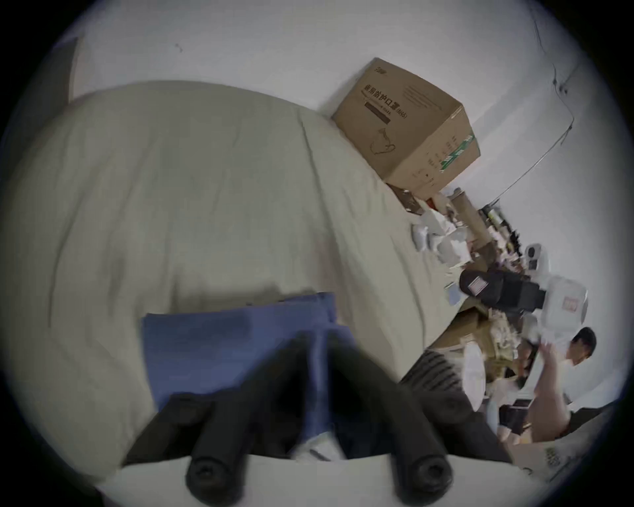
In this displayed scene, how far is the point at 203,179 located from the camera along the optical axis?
0.27m

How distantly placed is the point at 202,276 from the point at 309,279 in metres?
0.15

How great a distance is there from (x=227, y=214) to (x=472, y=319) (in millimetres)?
1361

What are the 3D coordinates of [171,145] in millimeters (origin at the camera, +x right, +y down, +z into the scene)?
(-295, -222, 261)

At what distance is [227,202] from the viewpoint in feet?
0.89

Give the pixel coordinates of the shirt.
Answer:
[213,349]

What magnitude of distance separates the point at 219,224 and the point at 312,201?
204mm

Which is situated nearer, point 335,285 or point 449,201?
point 335,285

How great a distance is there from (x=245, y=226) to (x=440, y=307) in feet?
1.82

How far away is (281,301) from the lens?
0.23m

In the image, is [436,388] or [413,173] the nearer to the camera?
[436,388]

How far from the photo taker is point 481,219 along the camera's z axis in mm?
1285

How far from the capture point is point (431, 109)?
19.80 inches

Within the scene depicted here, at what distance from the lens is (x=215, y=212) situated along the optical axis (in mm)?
252

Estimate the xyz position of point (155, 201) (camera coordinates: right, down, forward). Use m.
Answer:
(-0.239, -0.078, 0.203)

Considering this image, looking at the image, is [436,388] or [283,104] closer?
[436,388]

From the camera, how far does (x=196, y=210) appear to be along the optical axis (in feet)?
0.77

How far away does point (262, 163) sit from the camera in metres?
0.37
